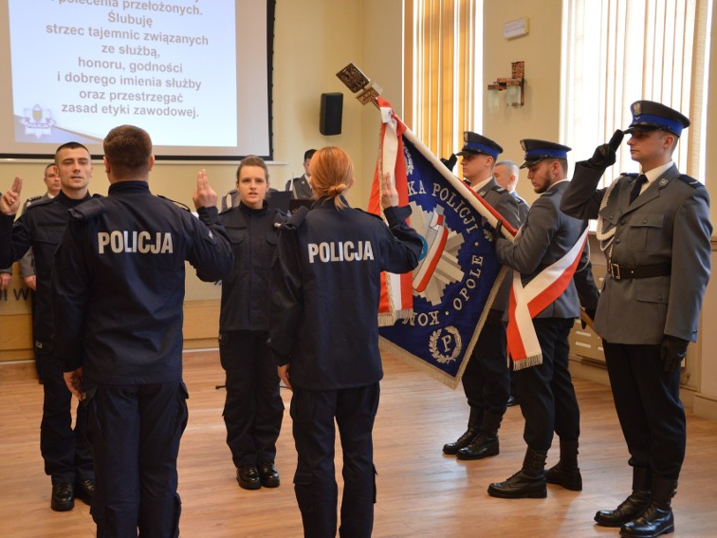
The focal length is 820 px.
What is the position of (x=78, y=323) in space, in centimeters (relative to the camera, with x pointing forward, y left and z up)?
(253, 87, -17)

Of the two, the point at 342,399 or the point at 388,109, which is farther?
the point at 388,109

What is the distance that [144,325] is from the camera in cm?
253

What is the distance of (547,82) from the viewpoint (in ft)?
20.9

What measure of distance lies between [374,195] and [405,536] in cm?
141

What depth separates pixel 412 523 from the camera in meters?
3.44

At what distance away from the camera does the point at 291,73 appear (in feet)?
29.3

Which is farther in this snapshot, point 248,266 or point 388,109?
point 248,266

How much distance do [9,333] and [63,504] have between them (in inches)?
158

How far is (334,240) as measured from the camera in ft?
9.09

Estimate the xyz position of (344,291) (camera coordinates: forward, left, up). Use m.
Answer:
(2.80, 0.05, -0.08)

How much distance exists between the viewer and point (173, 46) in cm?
824

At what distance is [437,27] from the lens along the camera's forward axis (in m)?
7.76

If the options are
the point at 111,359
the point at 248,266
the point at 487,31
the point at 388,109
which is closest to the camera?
the point at 111,359

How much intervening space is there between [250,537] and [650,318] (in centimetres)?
178

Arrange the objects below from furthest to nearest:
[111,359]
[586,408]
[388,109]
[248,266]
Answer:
1. [586,408]
2. [248,266]
3. [388,109]
4. [111,359]

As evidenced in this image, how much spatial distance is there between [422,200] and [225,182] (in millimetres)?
5213

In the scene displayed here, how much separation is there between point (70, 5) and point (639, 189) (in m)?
6.36

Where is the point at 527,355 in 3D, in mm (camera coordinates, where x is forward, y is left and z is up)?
(3641, -747, -381)

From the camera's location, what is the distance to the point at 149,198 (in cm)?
259

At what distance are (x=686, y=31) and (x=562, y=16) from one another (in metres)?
1.08

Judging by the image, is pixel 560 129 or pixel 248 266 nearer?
pixel 248 266

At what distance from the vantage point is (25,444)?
467 centimetres
